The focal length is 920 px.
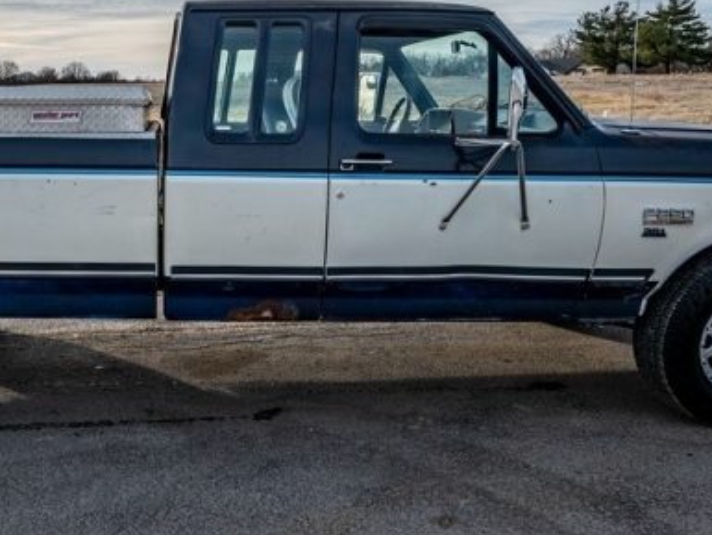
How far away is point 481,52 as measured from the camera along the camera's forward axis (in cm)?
469

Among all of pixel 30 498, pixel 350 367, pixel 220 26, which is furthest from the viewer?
pixel 350 367

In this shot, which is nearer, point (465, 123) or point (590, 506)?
point (590, 506)

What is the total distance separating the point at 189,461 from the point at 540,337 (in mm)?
3029

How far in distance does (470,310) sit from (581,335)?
1.93 meters

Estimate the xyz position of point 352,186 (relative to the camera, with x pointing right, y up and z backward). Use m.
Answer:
(-0.02, 0.39, -4.47)

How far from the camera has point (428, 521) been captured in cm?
368

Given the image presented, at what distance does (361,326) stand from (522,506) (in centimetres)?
271

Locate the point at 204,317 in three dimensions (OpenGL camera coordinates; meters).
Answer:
(-0.76, -0.25, -4.55)

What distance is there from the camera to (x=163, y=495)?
3.75 m

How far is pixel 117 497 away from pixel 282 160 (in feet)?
5.66

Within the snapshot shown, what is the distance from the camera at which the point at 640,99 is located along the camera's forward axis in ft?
101

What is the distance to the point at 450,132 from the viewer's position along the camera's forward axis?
459 cm

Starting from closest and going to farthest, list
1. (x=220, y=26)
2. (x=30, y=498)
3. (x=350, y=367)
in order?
(x=30, y=498) < (x=220, y=26) < (x=350, y=367)

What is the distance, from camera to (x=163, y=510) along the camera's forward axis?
362 cm

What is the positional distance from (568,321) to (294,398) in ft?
4.85

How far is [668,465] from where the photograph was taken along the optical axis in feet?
14.4

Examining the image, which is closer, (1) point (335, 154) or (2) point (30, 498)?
(2) point (30, 498)

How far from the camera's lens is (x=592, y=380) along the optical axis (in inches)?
219

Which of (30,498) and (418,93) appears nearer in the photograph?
(30,498)

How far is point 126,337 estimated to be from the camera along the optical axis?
5908 mm

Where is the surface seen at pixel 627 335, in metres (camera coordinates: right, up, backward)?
(1.78, -0.45, -6.53)

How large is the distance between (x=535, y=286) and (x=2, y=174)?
267 centimetres
